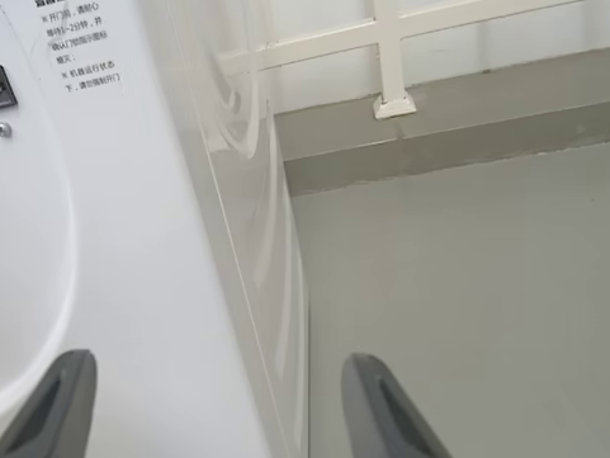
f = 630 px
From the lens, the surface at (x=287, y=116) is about 1.20 meters away.
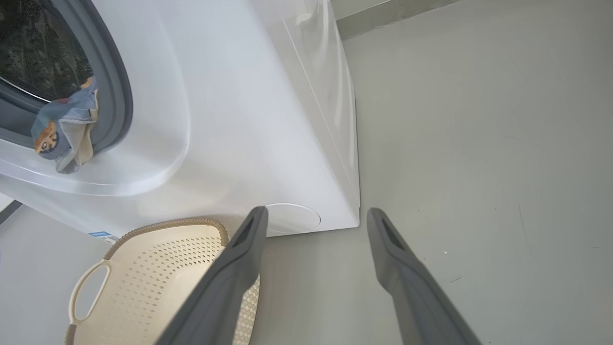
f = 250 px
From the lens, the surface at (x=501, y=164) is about 0.41 meters away.
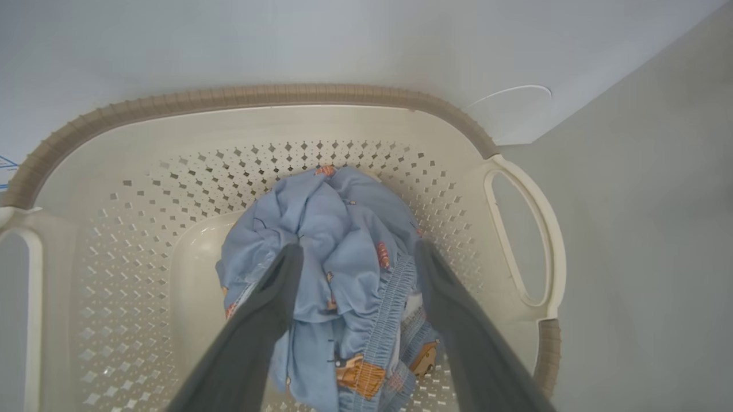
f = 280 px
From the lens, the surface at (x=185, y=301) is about 0.25 meters away.
